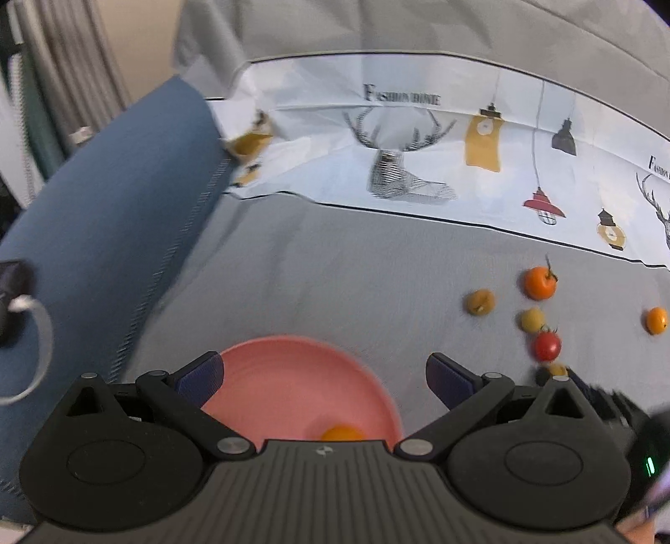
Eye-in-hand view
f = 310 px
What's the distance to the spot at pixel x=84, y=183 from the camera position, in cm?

It's about 24cm away.

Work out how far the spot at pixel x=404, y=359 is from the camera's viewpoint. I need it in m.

Roughly 0.28m.

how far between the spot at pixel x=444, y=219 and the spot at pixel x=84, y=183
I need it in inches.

They're about 17in apart.

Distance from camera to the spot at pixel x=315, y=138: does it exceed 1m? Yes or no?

No.

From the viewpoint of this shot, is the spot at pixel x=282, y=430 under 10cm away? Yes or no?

No.

